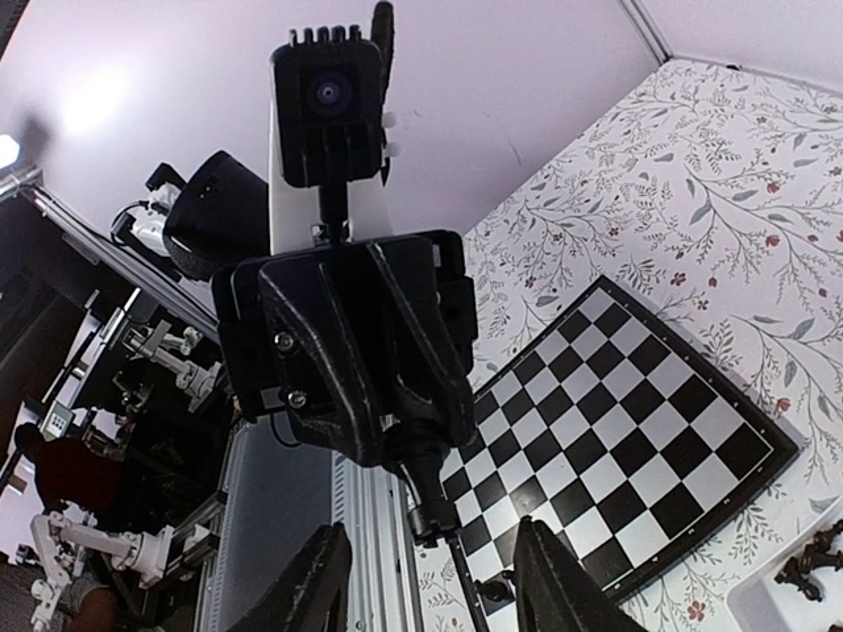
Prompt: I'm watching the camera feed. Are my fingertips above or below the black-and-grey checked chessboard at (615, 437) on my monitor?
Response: below

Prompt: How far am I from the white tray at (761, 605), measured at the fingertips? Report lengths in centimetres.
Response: 26.5 centimetres

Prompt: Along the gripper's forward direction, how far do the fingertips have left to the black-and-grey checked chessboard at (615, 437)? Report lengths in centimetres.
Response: 19.7 centimetres

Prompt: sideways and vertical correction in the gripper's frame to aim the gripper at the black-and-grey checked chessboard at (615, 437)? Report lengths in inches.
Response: right by 6.1 inches / down by 5.8 inches

